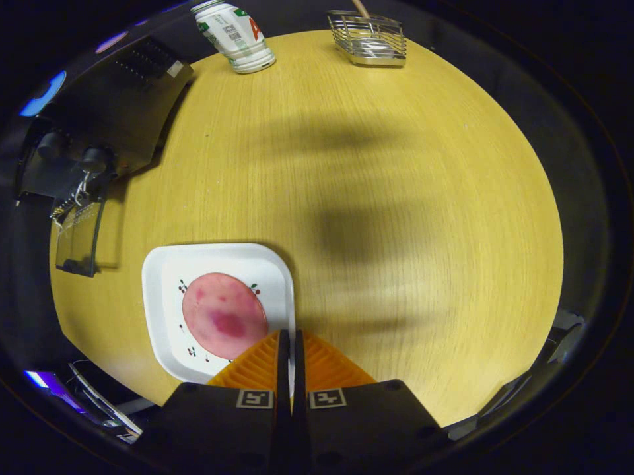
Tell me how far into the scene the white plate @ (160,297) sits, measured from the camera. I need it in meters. 0.165 meters
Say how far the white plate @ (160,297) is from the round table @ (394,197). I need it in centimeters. 23.3 centimeters
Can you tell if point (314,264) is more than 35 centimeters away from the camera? Nope
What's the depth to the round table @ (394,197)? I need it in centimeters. 14.8 centimeters
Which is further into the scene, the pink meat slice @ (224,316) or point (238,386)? The pink meat slice @ (224,316)
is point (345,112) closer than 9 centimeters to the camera Nope
